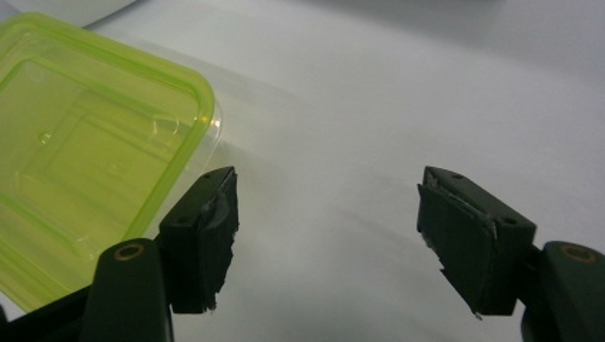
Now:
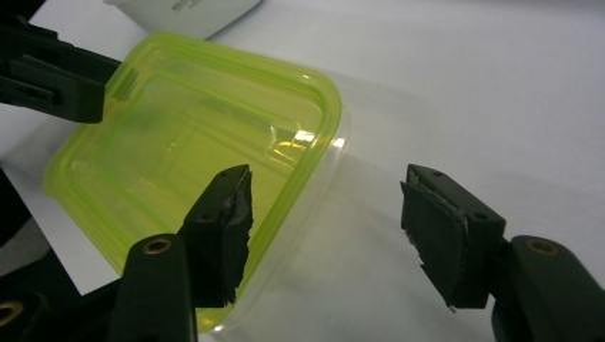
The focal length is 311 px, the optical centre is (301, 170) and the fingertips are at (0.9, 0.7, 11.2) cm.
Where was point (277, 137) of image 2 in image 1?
[158, 127]
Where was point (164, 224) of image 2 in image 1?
[45, 221]
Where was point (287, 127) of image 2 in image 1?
[167, 118]
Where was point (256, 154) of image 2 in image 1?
[141, 143]
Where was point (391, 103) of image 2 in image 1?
[263, 95]
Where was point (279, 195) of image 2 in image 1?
[160, 179]
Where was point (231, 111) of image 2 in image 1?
[116, 102]
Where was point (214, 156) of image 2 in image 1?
[102, 146]
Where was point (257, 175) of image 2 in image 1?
[140, 162]
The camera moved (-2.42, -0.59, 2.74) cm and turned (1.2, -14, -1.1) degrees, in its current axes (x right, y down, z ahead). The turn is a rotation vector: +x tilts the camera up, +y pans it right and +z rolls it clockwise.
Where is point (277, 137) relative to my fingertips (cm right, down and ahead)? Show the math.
Match in image 1: (158, 127)
Lens distortion: small
With the camera's turn undone = (158, 127) rotated by (-1.2, 14, 1.1) degrees = (243, 135)
Shift in x = 243 - 277 = -34 px
Pixels from centre = 243 - 301 = -58 px
Depth = (focal length * move right - pixels from centre * move ahead) / shift = (311 * (-2.42) - (-58) * 2.74) / (-34) = (-752.62 - (-158.92)) / (-34) = -593.7 / (-34) = 17.5 cm
Right of the camera = (x - centre x) * depth / focal length = (277 - 301) * 17.5 / 311 = -1.4 cm
Down from the camera = (y - centre y) * depth / focal length = (137 - 170) * 17.5 / 311 = -1.9 cm
From the fingertips = (right, down, depth) - fingertips = (-1.4, -1.9, 17.5) - (0.9, 0.7, 11.2) = (-2.3, -2.6, 6.3) cm
Would closing now pinch that exact spot? no
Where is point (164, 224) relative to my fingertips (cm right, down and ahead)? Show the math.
Match in image 1: (45, 221)
Lens distortion: too large to triangulate
Estimated depth ~ 17.6 cm
Right of the camera = (x - centre x) * depth / focal length = (164 - 301) * 17.6 / 311 = -7.8 cm
Down from the camera = (y - centre y) * depth / focal length = (224 - 170) * 17.6 / 311 = 3.1 cm
From the fingertips = (right, down, depth) - fingertips = (-7.8, 3.1, 17.6) - (0.9, 0.7, 11.2) = (-8.7, 2.4, 6.4) cm
Would closing now pinch that exact spot? no
